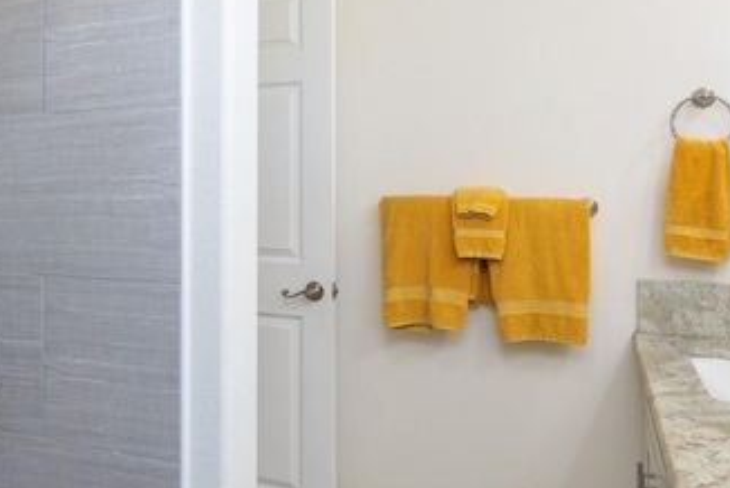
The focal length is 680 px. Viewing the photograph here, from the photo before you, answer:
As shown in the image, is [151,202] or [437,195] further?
[437,195]

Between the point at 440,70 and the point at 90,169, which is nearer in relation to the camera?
the point at 90,169

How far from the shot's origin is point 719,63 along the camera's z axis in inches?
83.5

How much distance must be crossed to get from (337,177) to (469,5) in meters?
0.72

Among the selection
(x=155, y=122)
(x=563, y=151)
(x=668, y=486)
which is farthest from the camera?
(x=563, y=151)

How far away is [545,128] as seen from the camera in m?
2.26

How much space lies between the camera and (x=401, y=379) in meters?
2.42

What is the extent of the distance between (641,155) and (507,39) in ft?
1.81

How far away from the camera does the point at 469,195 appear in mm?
2218

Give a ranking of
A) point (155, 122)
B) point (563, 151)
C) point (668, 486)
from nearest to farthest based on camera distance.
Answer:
point (155, 122) < point (668, 486) < point (563, 151)

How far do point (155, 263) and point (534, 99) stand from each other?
1602mm

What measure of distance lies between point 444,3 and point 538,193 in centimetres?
71

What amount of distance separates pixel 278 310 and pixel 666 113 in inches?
53.8

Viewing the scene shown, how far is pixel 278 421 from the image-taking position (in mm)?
2388

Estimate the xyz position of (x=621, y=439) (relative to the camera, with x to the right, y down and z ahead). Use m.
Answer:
(0.78, 0.61, 2.25)

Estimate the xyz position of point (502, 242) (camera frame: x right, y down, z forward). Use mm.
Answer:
(418, -5, 2207)

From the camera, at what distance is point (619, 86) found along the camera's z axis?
2194mm

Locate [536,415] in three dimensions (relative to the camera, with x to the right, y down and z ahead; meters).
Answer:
(0.54, 0.55, 2.31)

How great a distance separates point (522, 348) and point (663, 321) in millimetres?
414

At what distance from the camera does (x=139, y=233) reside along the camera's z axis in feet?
3.28

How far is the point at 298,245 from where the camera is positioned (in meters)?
2.36

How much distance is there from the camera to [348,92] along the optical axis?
242cm

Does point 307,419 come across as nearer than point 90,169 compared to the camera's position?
No
